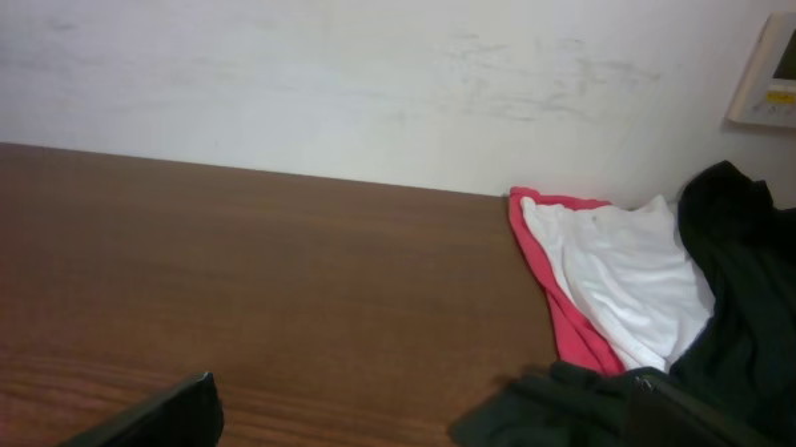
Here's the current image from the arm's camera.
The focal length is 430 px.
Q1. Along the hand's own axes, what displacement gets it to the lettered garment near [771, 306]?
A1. Right: 32.1 centimeters / down: 15.0 centimeters / forward: 26.3 centimeters.

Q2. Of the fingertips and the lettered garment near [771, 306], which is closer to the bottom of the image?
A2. The fingertips.

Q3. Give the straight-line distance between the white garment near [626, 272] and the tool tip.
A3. 43.7 centimeters.

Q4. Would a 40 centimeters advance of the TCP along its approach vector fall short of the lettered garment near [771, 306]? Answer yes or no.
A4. No.

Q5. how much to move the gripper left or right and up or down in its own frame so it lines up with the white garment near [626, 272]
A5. Right: 22.1 centimeters / down: 15.8 centimeters.

